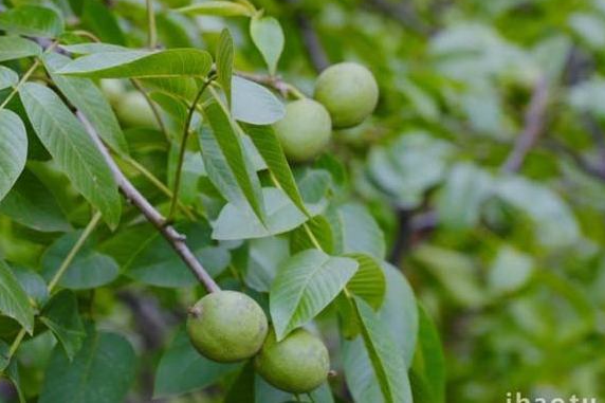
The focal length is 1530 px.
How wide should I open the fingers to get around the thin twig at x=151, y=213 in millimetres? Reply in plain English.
7 millimeters wide.

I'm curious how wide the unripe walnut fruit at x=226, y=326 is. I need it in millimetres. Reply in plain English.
The unripe walnut fruit at x=226, y=326: about 42 millimeters.

